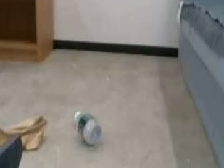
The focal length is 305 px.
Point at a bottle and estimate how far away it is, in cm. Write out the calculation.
Position in the image: (89, 128)
Edge pixels: (77, 132), (99, 123)
Size in the image = √((99 − 77)² + (132 − 123)²) = 24 px
Real size ≈ 7.3 cm
Depth = focal length × real size / size in the image = 305 × 7.3 / 24 = 92.8 cm
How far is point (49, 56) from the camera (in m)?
1.843
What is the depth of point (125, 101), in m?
1.283
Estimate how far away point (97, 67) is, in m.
1.693
